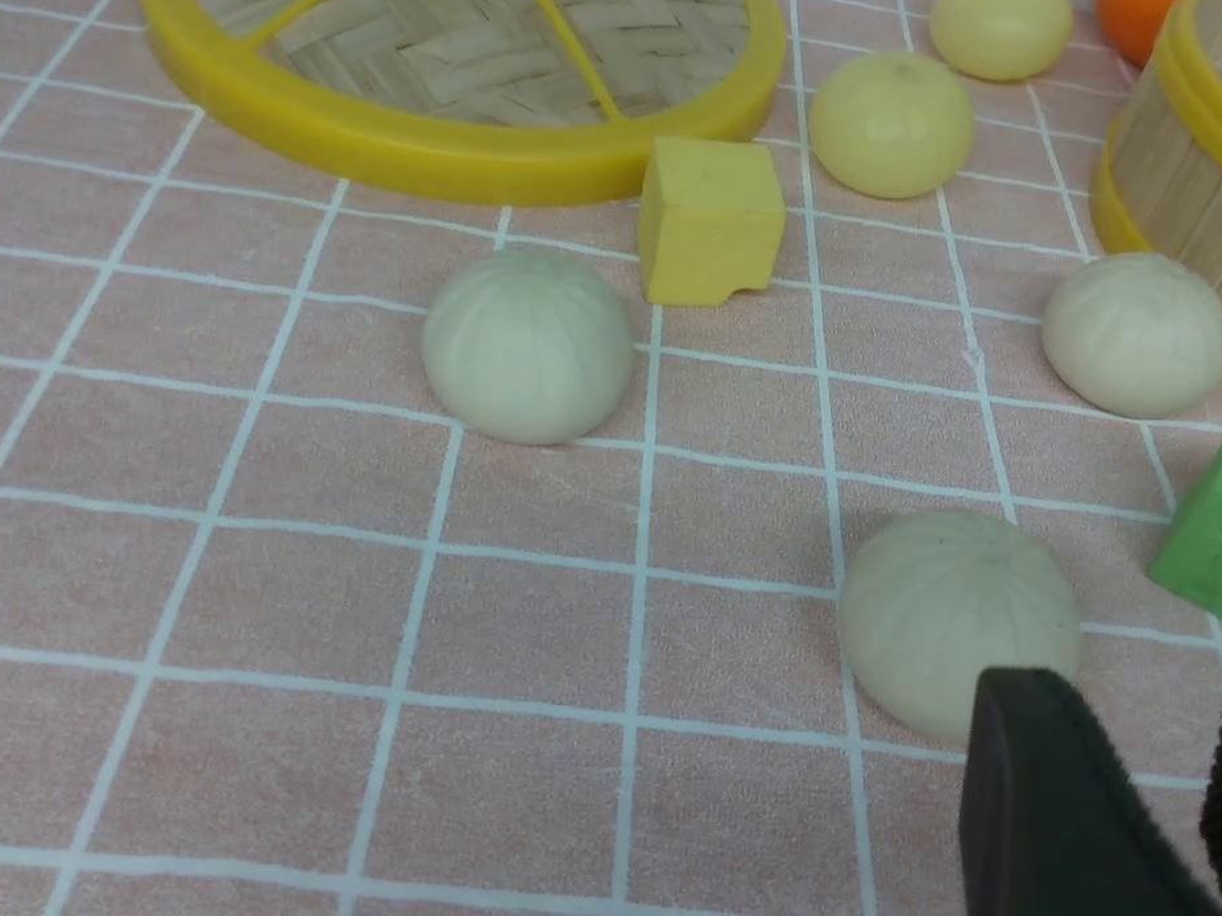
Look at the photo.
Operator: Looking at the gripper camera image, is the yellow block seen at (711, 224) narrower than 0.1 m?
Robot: Yes.
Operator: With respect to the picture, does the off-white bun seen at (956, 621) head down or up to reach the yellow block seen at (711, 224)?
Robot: Up.
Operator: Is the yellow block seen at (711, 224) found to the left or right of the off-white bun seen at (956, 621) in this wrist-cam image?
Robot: Left.
